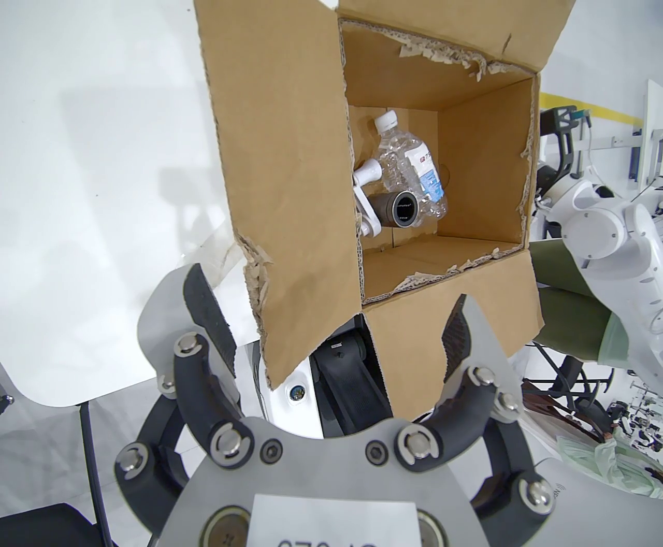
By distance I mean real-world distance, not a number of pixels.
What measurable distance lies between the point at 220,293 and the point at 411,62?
0.34 metres

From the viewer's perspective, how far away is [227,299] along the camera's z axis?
1.092 ft

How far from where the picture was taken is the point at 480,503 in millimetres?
61

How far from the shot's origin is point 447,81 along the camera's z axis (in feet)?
0.94

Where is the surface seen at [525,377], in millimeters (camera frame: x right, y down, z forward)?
(1918, 934, 2223)

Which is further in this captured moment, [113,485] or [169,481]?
[113,485]

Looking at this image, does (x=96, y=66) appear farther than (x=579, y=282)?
No

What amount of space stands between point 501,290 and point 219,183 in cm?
37.6

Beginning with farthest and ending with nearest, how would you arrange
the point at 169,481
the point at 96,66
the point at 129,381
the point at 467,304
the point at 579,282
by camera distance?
the point at 579,282 → the point at 129,381 → the point at 96,66 → the point at 467,304 → the point at 169,481

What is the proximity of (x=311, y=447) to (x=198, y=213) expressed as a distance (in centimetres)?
30.4

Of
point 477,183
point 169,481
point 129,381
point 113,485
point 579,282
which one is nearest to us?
point 169,481

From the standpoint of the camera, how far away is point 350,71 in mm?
248

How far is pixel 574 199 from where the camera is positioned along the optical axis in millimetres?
369

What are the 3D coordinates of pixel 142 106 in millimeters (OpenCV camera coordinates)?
(-190, -182, 247)

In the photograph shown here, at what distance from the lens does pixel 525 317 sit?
1.077ft

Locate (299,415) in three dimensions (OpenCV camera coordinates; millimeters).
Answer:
(-71, 430, 767)

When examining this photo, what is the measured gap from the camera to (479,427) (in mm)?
64

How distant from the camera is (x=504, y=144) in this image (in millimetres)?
331

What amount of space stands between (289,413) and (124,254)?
664 mm

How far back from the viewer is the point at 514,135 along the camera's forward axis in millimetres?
319

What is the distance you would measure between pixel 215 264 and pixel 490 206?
0.41 meters

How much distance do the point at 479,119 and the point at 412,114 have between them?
10.0 cm
